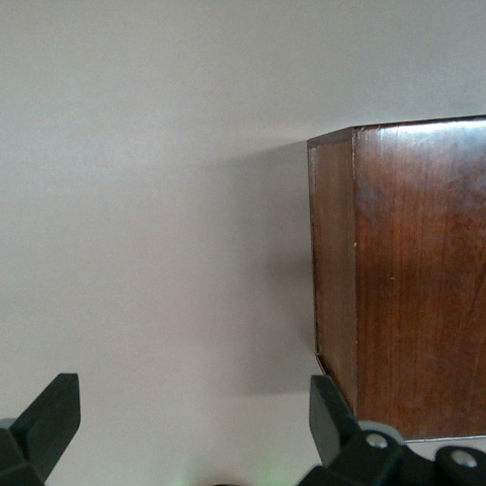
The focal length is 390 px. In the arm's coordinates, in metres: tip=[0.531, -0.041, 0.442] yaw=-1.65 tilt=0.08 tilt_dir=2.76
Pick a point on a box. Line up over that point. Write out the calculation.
Box: pixel (438, 273)
Where the gripper would land: (219, 239)
Gap right in the picture ≈ 0.227 m
Gap up in the picture ≈ -0.007 m
Picture right, in the arm's axes = (cos(yaw), sin(yaw)) = (cos(-1.65), sin(-1.65)) = (-0.079, -0.997)
Picture up, in the arm's axes = (-sin(yaw), cos(yaw)) = (0.997, -0.079)
Move = gap right · picture right + gap up · picture up = 0.227 · (-0.079, -0.997) + (-0.007) · (0.997, -0.079) = (-0.025, -0.226) m
New position = tip + move = (0.531, -0.041) + (-0.025, -0.226) = (0.506, -0.267) m
Length of the move = √((-0.025)² + (-0.226)²) = 0.227 m
Lined up before the move (within 0.02 m)? 0.227 ≥ 0.02, so no
